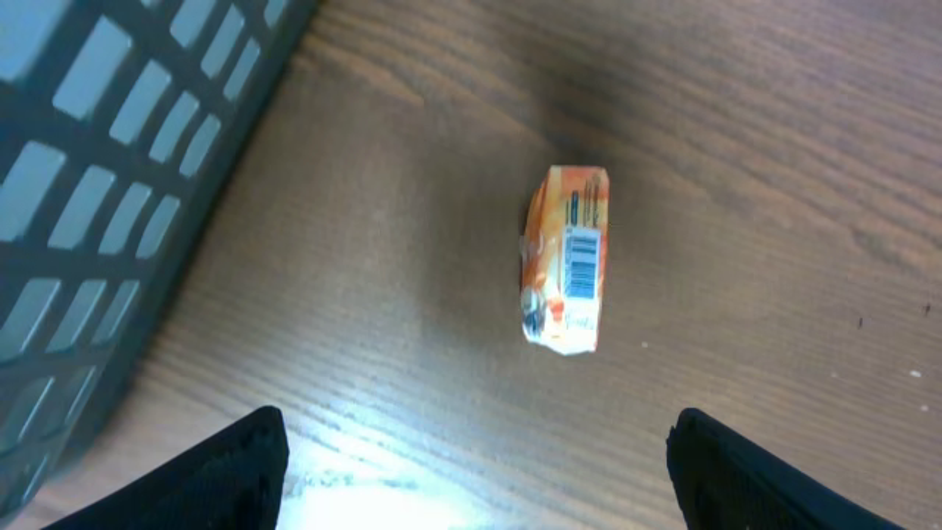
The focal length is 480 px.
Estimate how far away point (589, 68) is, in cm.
26.0
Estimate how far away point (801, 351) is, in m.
0.25
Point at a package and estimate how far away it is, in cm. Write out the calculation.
Pixel: (564, 245)
Endpoints: (560, 352), (567, 167)
Span in the image = √((567 − 560)² + (352 − 167)²) = 185 px
True span ≈ 7.7 cm
Depth = focal length × true span / span in the image = 480 × 7.7 / 185 = 20.0 cm
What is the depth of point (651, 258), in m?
0.25
